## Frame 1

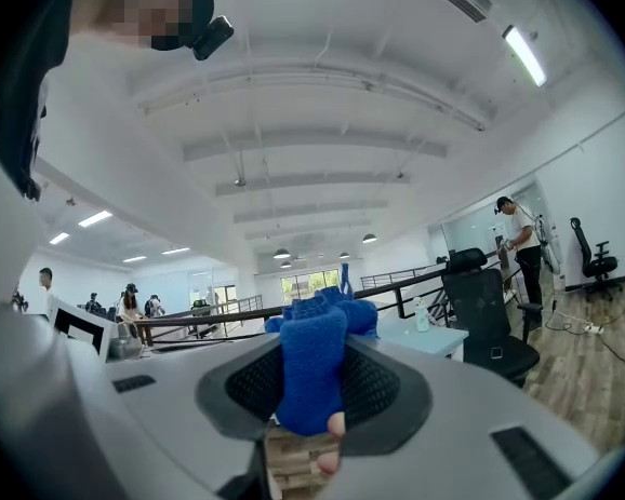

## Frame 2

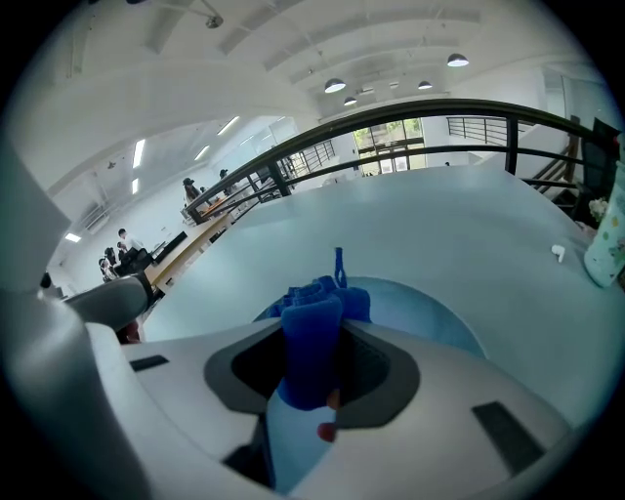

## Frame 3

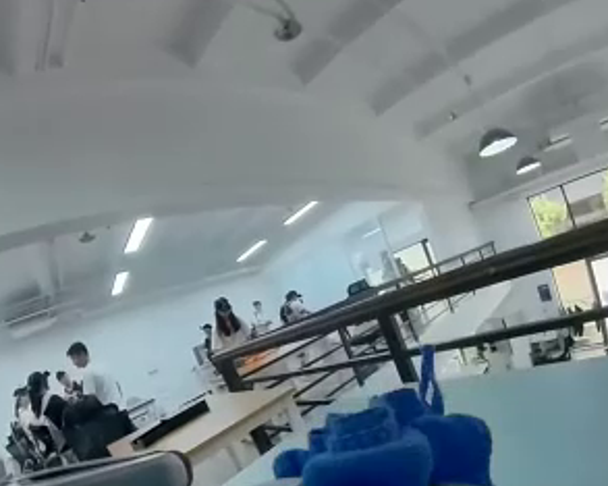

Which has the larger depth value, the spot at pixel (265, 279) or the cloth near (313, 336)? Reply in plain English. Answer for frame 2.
Seen from the camera, of the spot at pixel (265, 279) and the cloth near (313, 336) the further one is the spot at pixel (265, 279).
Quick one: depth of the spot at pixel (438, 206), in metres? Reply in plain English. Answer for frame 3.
The spot at pixel (438, 206) lies at roughly 5.7 metres from the camera.
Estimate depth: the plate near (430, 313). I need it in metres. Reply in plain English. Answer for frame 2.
The scene depth at the plate near (430, 313) is 0.1 metres.
